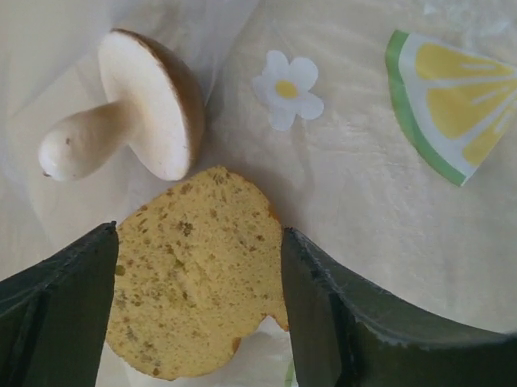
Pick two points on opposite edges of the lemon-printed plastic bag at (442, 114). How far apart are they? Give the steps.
Real size ~ 4.9 cm
Edges: (427, 160), (464, 51)
Apparent size = sqrt((464 - 427)**2 + (160 - 51)**2) = 115 px
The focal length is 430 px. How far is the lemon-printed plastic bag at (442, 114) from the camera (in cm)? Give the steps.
Depth = focal length * real size / apparent size = 430 * 4.9 / 115 = 18.3 cm
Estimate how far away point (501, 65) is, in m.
0.175
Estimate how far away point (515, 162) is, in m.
0.175
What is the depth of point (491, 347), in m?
0.041
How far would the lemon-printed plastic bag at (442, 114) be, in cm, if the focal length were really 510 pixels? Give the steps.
Depth = focal length * real size / apparent size = 510 * 4.9 / 115 = 21.7 cm
